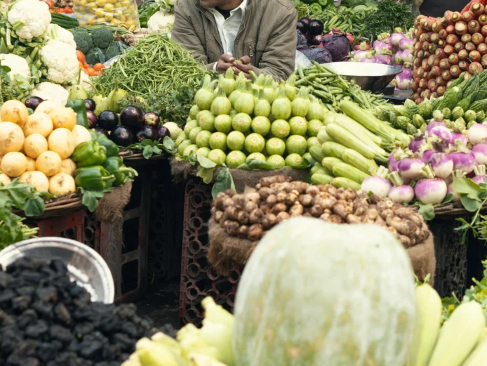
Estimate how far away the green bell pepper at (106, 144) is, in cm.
368.8
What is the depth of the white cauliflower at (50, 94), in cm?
457.0
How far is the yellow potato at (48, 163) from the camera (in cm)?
338.3
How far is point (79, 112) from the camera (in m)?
3.85
